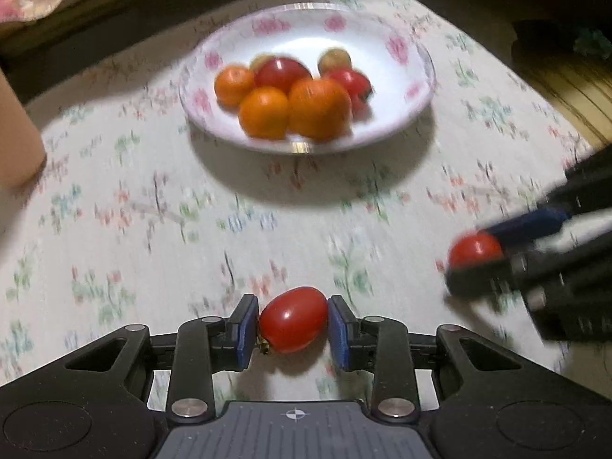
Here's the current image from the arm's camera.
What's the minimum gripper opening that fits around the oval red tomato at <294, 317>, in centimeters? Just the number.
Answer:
3.2
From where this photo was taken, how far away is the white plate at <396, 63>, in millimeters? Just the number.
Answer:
251
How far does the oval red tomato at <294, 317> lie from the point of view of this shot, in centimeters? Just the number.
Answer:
14.6
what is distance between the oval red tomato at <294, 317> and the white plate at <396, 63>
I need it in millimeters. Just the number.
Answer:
212
